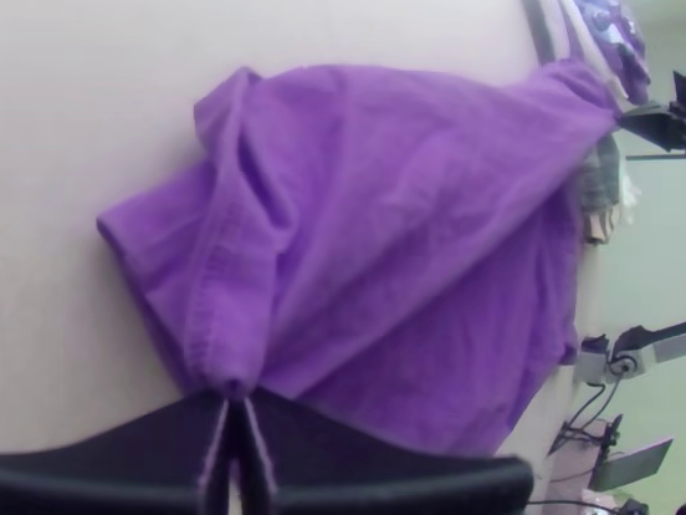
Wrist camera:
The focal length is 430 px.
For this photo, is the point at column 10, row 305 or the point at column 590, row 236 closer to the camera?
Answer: point at column 10, row 305
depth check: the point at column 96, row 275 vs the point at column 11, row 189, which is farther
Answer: point at column 96, row 275
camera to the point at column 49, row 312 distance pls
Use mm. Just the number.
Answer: 113
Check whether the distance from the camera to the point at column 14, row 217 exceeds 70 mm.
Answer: yes
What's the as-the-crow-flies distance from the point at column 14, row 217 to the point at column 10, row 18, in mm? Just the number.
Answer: 73
